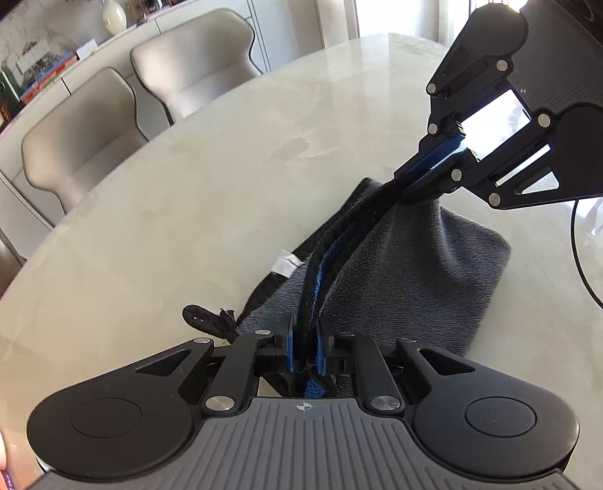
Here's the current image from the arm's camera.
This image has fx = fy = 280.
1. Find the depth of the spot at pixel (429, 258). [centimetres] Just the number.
19.5
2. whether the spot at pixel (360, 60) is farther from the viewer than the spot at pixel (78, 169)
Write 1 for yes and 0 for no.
0
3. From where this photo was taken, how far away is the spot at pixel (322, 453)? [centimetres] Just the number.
4.3
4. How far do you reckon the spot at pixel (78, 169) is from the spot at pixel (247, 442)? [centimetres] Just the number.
104.6
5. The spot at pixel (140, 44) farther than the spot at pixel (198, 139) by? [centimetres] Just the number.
27.0
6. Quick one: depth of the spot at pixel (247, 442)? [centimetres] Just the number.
4.5
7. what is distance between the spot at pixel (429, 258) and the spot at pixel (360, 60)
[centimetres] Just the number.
45.7
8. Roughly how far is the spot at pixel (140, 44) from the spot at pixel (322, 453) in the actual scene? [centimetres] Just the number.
113.2
